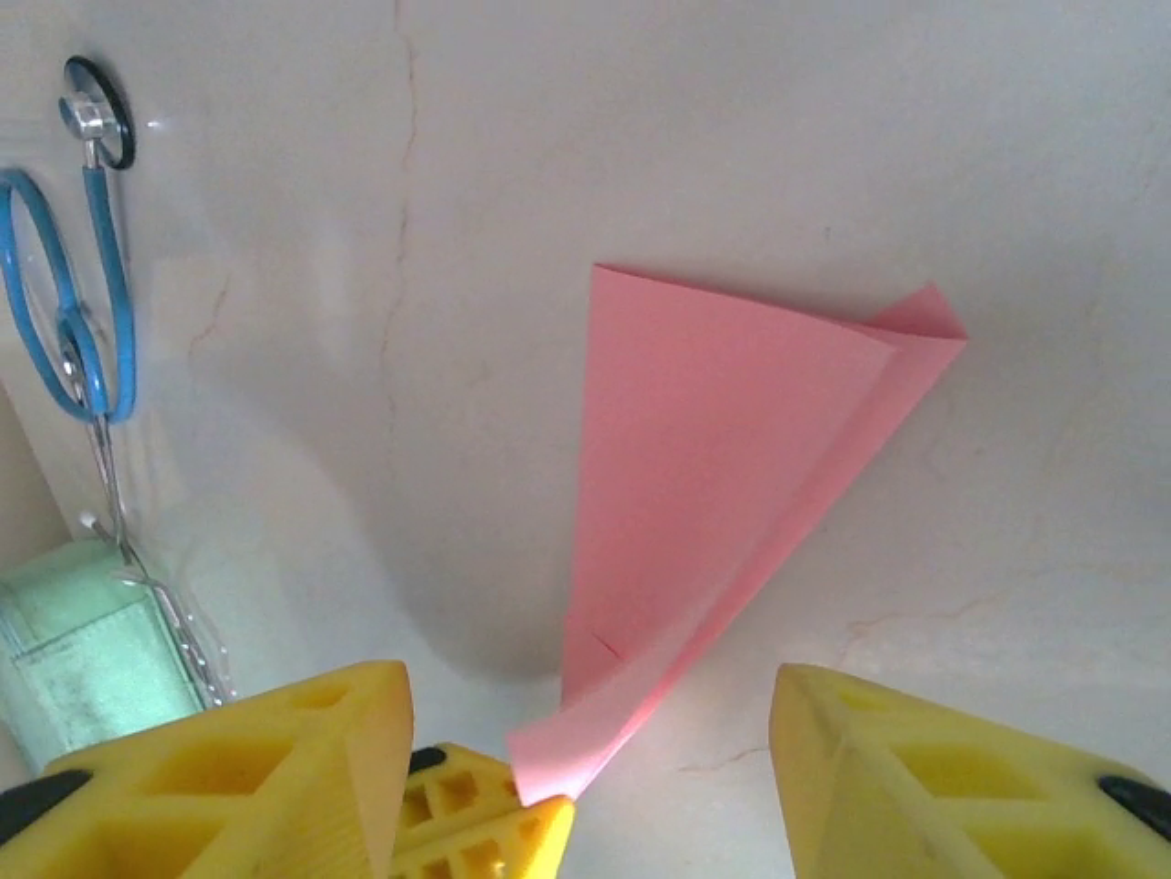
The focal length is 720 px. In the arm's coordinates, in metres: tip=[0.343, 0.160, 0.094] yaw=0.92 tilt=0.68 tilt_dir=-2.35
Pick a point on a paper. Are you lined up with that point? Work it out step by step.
Paper: pixel (714, 458)
Spot straight below the gripper: (831, 485)
Error right in the image ≈ -0.028 m
Error up in the image ≈ -0.001 m
Image right, in the arm's axes = (cos(yaw), sin(yaw)) = (cos(0.92), sin(0.92)) = (0.606, 0.796)
Image up, in the arm's axes = (-sin(yaw), cos(yaw)) = (-0.796, 0.606)
Move = error right × image right + error up × image up = -0.028 × (0.606, 0.796) + (-0.001) × (-0.796, 0.606) = (-0.016, -0.023) m
Goal = tip + move = (0.343, 0.160) + (-0.016, -0.023) = (0.327, 0.137) m
Length of the move = √((-0.016)² + (-0.023)²) = 0.028 m
Lined up (within 0.02 m)? 0.028 ≥ 0.02, so no
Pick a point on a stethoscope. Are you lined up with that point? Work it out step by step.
Stethoscope: pixel (121, 330)
Spot straight below the gripper: (831, 485)
Error right in the image ≈ -0.374 m
Error up in the image ≈ -0.021 m, ignoring height (the point only appears above the landing spot because of the viewpoint)
Image right, in the arm's axes = (cos(yaw), sin(yaw)) = (cos(0.92), sin(0.92)) = (0.606, 0.796)
Image up, in the arm's axes = (-sin(yaw), cos(yaw)) = (-0.796, 0.606)
Move = error right × image right + error up × image up = -0.374 × (0.606, 0.796) + (-0.021) × (-0.796, 0.606) = (-0.210, -0.310) m
Goal = tip + move = (0.343, 0.160) + (-0.210, -0.310) = (0.133, -0.150) m
Length of the move = √((-0.210)² + (-0.310)²) = 0.374 m
Lined up (within 0.02 m)? 0.374 ≥ 0.02, so no
